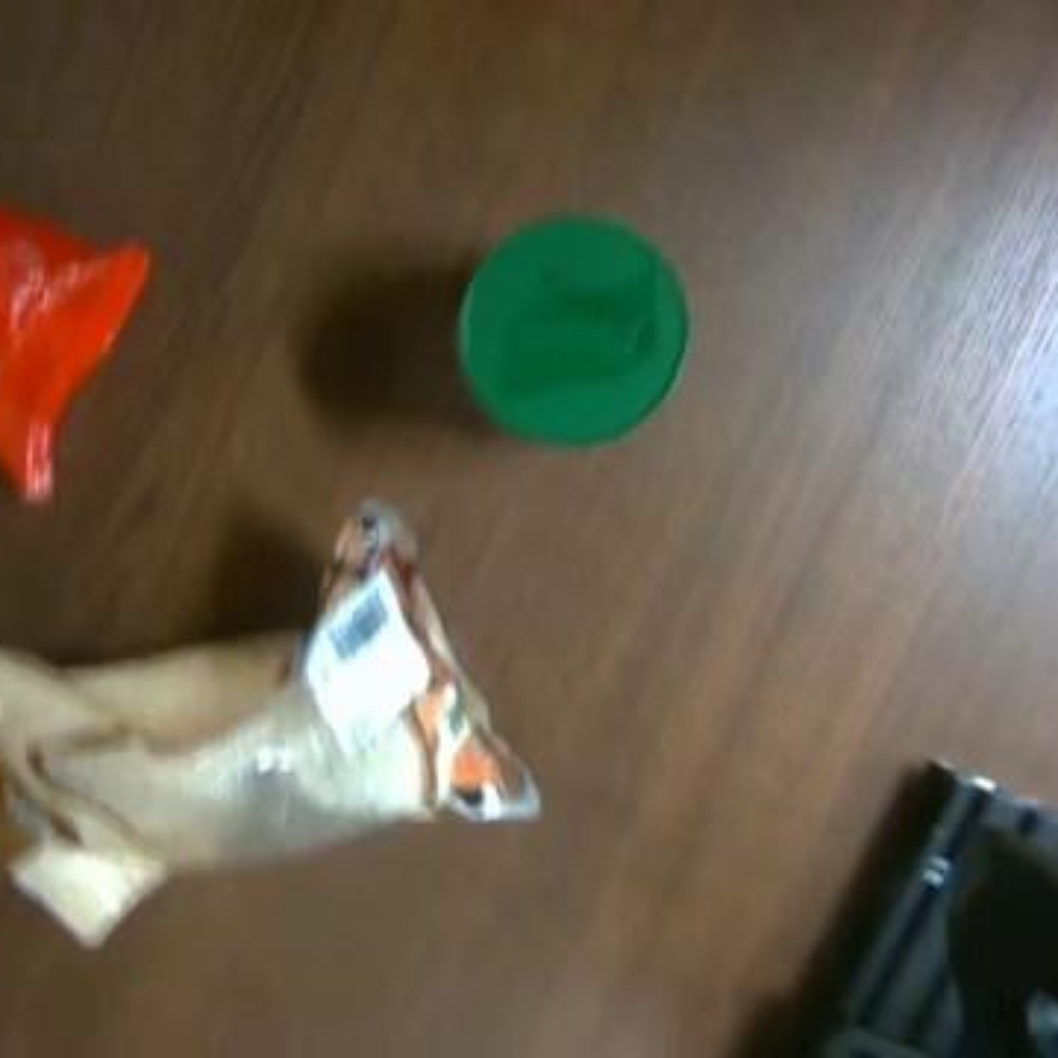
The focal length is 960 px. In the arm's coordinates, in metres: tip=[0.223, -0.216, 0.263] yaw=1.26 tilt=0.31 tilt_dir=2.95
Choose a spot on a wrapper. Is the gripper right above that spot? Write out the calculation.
Wrapper: at (221, 753)
Where the gripper would land: (497, 534)
Gap right in the image ≈ -0.084 m
Gap up in the image ≈ -0.061 m
Image right, in the arm's axes = (cos(yaw), sin(yaw)) = (cos(1.26), sin(1.26)) = (0.306, 0.952)
Image up, in the arm's axes = (-sin(yaw), cos(yaw)) = (-0.952, 0.306)
Move = gap right * image right + gap up * image up = -0.084 * (0.306, 0.952) + (-0.061) * (-0.952, 0.306) = (0.032, -0.099) m
Target = tip + move = (0.223, -0.216) + (0.032, -0.099) = (0.255, -0.315) m
Distance to move = sqrt(0.032^2 + (-0.099)^2) = 0.104 m
Lined up (within 0.02 m)? 0.104 >= 0.02, so no
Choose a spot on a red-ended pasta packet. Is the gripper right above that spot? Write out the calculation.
Red-ended pasta packet: at (7, 304)
Where the gripper would land: (497, 534)
Gap right in the image ≈ -0.170 m
Gap up in the image ≈ 0.083 m
Image right, in the arm's axes = (cos(yaw), sin(yaw)) = (cos(1.26), sin(1.26)) = (0.306, 0.952)
Image up, in the arm's axes = (-sin(yaw), cos(yaw)) = (-0.952, 0.306)
Move = gap right * image right + gap up * image up = -0.170 * (0.306, 0.952) + 0.083 * (-0.952, 0.306) = (-0.131, -0.136) m
Target = tip + move = (0.223, -0.216) + (-0.131, -0.136) = (0.092, -0.352) m
Distance to move = sqrt((-0.131)^2 + (-0.136)^2) = 0.189 m
Lined up (within 0.02 m)? 0.189 >= 0.02, so no
